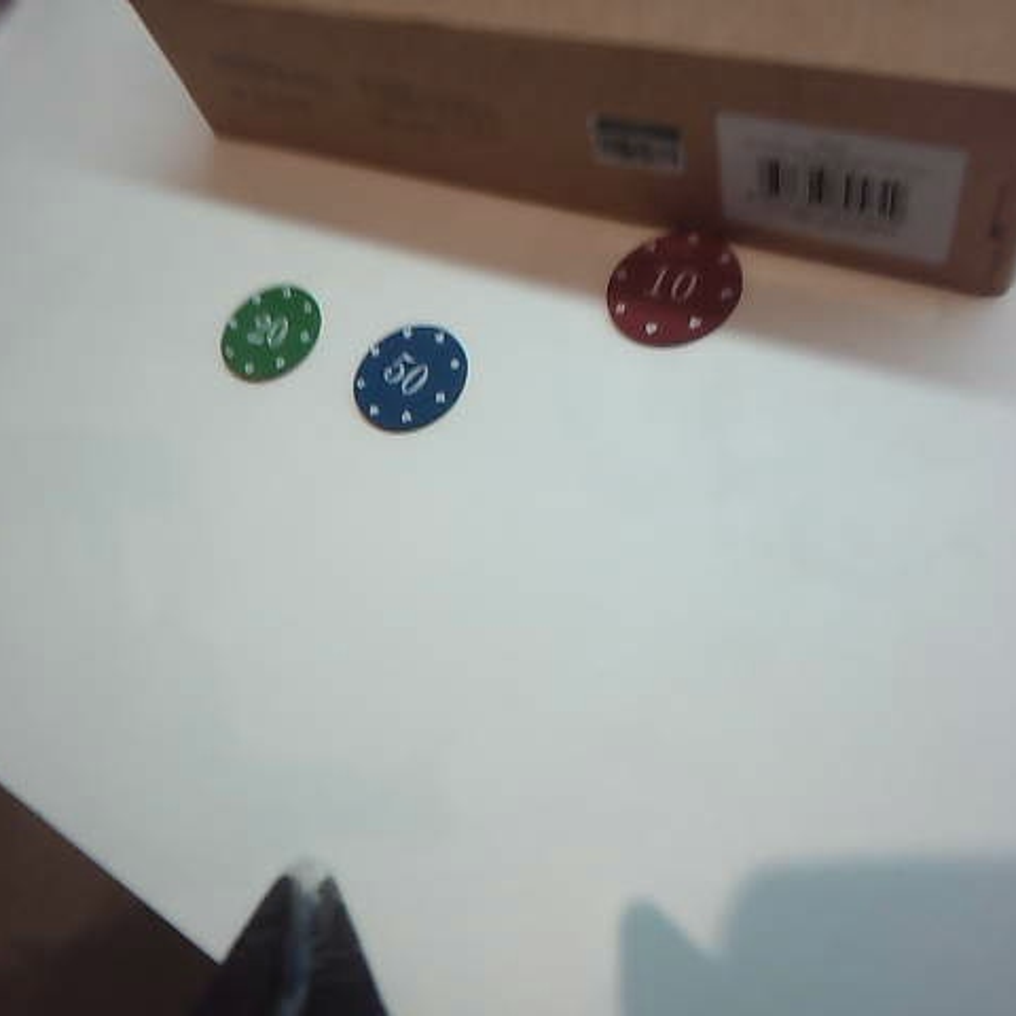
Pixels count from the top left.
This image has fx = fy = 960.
Question: Verify: width of the red chip > 0.019 metres? Write 1 for yes and 0 for no.
Answer: 1

Question: Please compare the box and the red chip and say which is nearer to the camera.
Answer: The box

